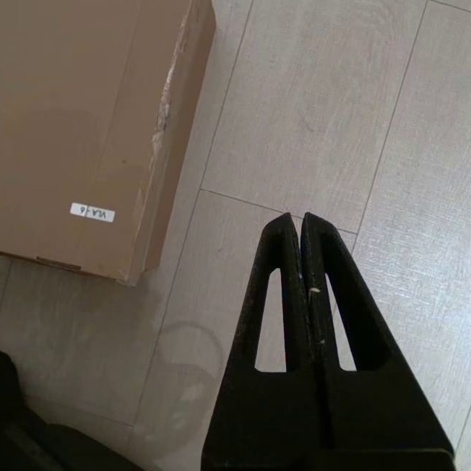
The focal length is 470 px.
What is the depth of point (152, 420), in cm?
60.1
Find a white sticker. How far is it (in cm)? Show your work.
Location: (82, 211)
Opposite edges: (71, 208), (114, 217)
Apparent size = √((114 - 71)² + (217 - 208)²) = 44 px
Real size ≈ 4.0 cm
Distance from the camera = focal length × real size / apparent size = 470 × 4.0 / 44 = 42.7 cm
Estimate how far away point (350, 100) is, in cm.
56.3
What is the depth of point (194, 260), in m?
0.58
